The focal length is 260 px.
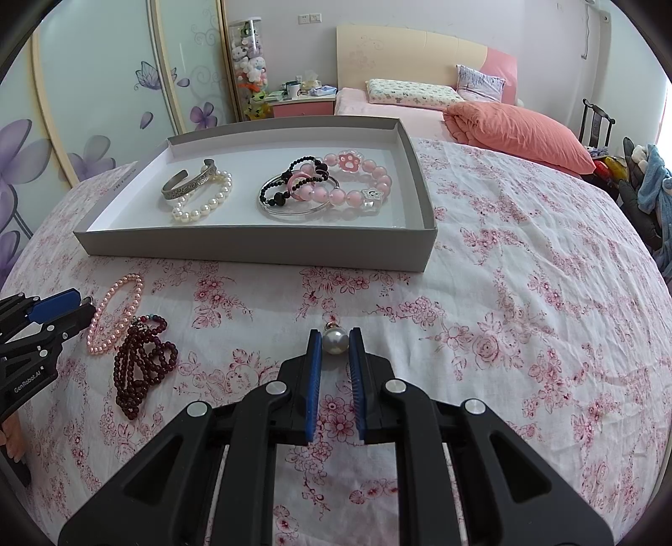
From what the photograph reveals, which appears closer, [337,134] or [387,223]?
[387,223]

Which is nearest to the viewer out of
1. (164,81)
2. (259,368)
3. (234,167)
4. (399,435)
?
(399,435)

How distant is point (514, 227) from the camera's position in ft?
0.60

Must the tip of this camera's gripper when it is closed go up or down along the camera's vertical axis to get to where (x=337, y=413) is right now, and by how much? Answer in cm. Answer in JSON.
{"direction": "down", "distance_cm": 2.8}

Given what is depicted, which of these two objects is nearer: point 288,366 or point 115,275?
point 288,366

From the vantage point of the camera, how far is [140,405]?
0.10m

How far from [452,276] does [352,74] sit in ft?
6.70

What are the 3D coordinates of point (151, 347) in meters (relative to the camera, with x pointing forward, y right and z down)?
(0.123, -0.111, 0.045)

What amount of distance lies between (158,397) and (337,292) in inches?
4.80

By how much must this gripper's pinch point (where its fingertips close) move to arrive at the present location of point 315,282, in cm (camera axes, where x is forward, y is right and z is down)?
(2.5, -1.3, -3.1)

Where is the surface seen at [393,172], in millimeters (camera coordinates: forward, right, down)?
(232, 56, -96)

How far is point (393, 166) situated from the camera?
24.0cm

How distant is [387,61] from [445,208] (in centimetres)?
197.8

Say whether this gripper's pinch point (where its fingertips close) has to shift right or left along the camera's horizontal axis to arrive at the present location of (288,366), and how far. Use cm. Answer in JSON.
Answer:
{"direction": "left", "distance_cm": 1.8}

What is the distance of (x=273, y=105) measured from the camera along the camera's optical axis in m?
1.53

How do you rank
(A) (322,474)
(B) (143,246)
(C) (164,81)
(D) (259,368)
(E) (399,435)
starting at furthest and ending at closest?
(C) (164,81) → (B) (143,246) → (D) (259,368) → (A) (322,474) → (E) (399,435)

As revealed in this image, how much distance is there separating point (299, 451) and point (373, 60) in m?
2.15

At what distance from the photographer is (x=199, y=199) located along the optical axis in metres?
0.22

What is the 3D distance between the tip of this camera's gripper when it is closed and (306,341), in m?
0.02

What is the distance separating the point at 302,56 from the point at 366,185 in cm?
206.1

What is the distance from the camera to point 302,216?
191mm

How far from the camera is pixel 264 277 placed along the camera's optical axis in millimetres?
157

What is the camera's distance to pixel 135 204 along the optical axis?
232mm

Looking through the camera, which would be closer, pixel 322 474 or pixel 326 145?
pixel 322 474

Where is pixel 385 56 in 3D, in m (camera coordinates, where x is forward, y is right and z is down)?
(1.399, 0.371, -1.607)

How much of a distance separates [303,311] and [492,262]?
0.438 ft

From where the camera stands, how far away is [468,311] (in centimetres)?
13.7
